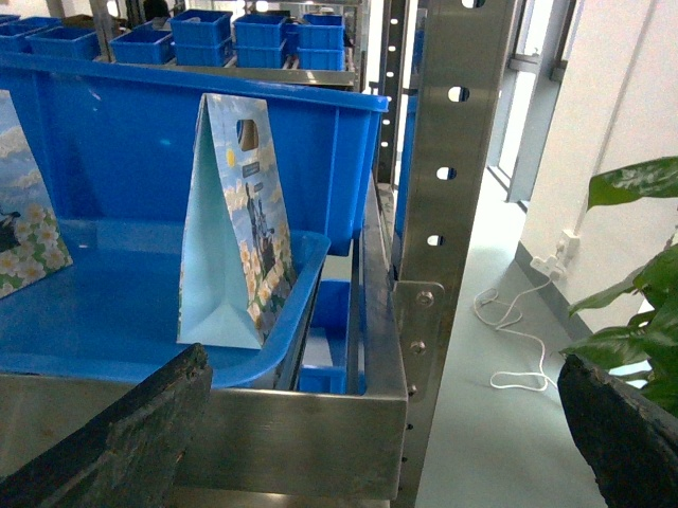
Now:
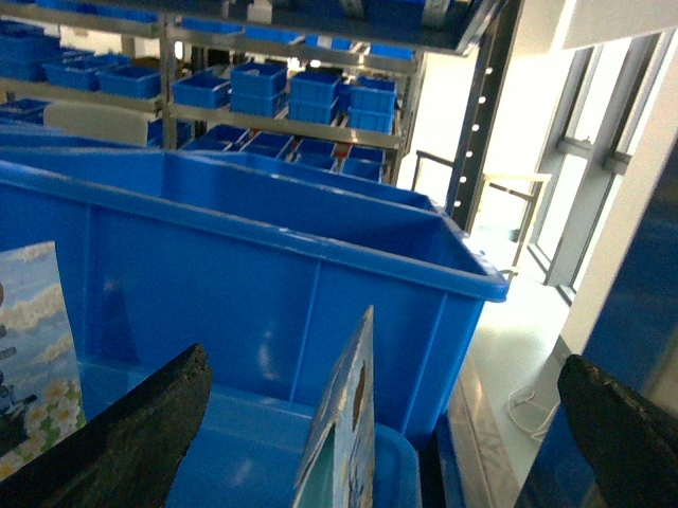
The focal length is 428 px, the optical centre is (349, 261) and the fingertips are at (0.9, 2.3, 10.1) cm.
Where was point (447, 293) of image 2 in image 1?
[338, 109]
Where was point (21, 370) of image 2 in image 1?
[3, 189]
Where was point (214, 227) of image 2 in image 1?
[143, 77]
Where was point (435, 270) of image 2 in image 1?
[327, 91]
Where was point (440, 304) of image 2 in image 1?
[335, 119]
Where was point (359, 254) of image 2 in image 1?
[265, 87]
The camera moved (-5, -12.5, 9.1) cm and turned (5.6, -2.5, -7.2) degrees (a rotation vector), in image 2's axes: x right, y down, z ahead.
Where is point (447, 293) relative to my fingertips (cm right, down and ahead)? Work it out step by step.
Match in image 1: (338, 109)
Lens distortion: small
With the camera's turn undone = (338, 109) rotated by (-5.6, 2.5, 7.2) degrees = (373, 155)
Parallax in y = 155 − 293 = -138 px
Pixels from centre = 155 − 261 = -106 px
Depth = (focal length × move down − pixels from centre × move ahead) ÷ parallax = (428 × (-12.5) − (-106) × 9.1) ÷ (-138) = (-5350 − (-964.6)) ÷ (-138) = -4385.4 ÷ (-138) = 31.8 cm
Right of the camera = (x − centre x) × depth ÷ focal length = (447 − 349) × 31.8 ÷ 428 = 7.3 cm
Down from the camera = (y − centre y) × depth ÷ focal length = (293 − 261) × 31.8 ÷ 428 = 2.4 cm
From the fingertips = (right, down, depth) − fingertips = (7.3, 2.4, 31.8) − (0.9, 2.3, 10.1) = (6.4, 0.1, 21.7) cm
Between the fingers? no
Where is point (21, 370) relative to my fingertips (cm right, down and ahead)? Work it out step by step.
Match in image 1: (3, 189)
Lens distortion: small
With the camera's turn undone = (3, 189) rotated by (-5.6, 2.5, 7.2) degrees = (46, 194)
Parallax in y = 194 − 370 = -176 px
Pixels from centre = 194 − 261 = -67 px
Depth = (focal length × move down − pixels from centre × move ahead) ÷ parallax = (428 × (-12.5) − (-67) × 9.1) ÷ (-176) = (-5350 − (-609.7)) ÷ (-176) = -4740.3 ÷ (-176) = 26.9 cm
Right of the camera ≈ -20.9 cm
Down from the camera ≈ 7.0 cm
From the fingertips = (right, down, depth) − fingertips = (-20.9, 7.0, 26.9) − (0.9, 2.3, 10.1) = (-21.8, 4.7, 16.8) cm
Between the fingers? no
